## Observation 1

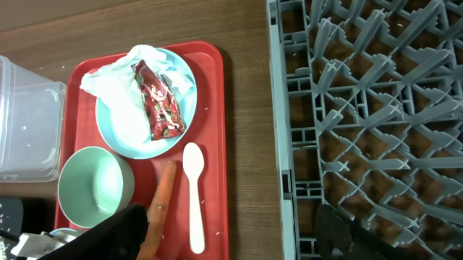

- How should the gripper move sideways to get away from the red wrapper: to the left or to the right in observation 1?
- right
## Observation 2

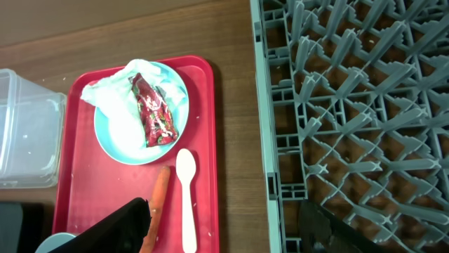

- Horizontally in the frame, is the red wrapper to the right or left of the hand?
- left
